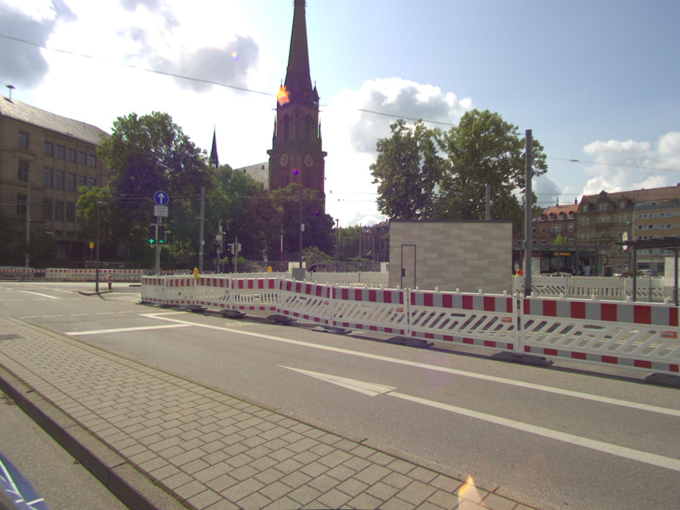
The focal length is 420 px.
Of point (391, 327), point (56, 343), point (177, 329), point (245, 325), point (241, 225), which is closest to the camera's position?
point (56, 343)

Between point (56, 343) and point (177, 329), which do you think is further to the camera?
point (177, 329)

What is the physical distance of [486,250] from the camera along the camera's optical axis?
503 inches

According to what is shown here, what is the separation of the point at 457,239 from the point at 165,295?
1048cm

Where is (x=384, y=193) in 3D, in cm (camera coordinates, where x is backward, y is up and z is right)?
(-5437, 766, 573)

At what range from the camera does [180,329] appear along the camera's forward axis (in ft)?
33.4

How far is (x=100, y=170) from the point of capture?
6764 cm

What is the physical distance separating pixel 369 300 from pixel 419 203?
48530mm

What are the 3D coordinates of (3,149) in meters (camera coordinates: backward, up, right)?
(-53.61, 13.04, -42.79)

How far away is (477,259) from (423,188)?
4443cm

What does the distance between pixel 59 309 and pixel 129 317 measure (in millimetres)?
4033

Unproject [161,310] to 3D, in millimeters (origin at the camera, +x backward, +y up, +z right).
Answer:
(-14824, -1893, -6241)

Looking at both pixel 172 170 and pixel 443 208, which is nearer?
pixel 443 208

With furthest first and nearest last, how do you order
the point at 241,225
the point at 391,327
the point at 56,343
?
1. the point at 241,225
2. the point at 391,327
3. the point at 56,343

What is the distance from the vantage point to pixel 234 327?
10.6 m

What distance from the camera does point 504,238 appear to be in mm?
12712

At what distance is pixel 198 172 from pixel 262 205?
13.6 m

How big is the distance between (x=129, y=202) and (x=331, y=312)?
1885 inches

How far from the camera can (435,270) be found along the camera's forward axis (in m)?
12.9

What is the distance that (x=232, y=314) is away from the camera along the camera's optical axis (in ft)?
40.3

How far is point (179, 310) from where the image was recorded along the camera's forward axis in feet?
49.7

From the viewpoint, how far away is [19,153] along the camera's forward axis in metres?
55.1

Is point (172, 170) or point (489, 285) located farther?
point (172, 170)
